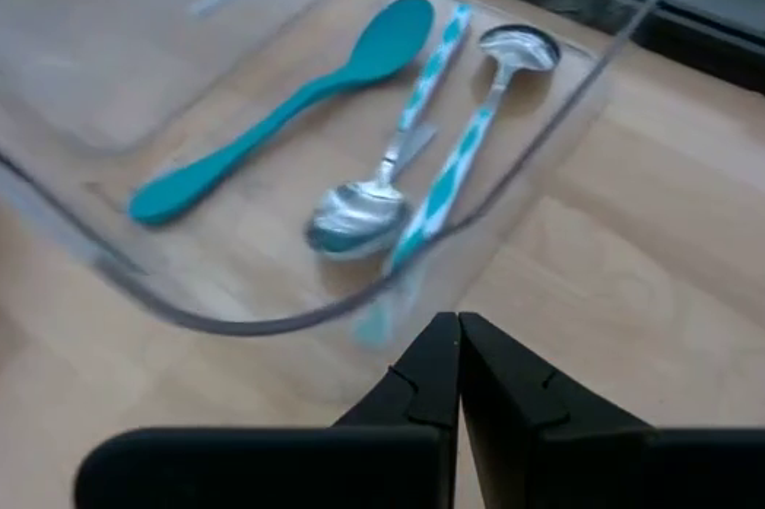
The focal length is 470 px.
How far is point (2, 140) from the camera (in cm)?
22.9
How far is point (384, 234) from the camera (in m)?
0.183
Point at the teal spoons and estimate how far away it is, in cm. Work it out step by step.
Pixel: (291, 108)
Edge pixels: (142, 222), (433, 9)
Span in the image = √((433 - 142)² + (222 - 9)²) = 361 px
True span ≈ 17.5 cm
Depth = focal length × true span / span in the image = 470 × 17.5 / 361 = 22.8 cm
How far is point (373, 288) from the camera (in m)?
0.181
